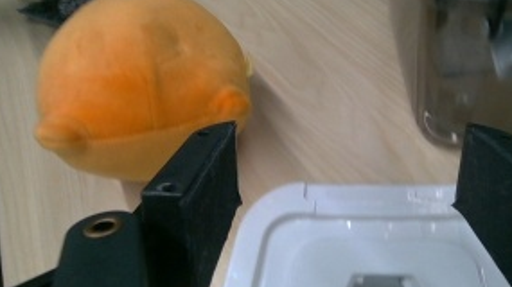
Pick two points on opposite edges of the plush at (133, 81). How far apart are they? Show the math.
True size ≈ 12.7 cm
Endpoints: (36, 134), (227, 31)
Apparent size = √((227 - 36)² + (134 - 31)²) = 217 px
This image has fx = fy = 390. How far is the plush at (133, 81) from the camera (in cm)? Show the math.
Distance from the camera = focal length · true size / apparent size = 390 · 12.7 / 217 = 22.8 cm
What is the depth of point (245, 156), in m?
0.28
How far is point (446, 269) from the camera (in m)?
0.21
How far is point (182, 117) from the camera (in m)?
0.21
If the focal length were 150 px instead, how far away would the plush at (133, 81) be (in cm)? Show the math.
Distance from the camera = focal length · true size / apparent size = 150 · 12.7 / 217 = 8.8 cm
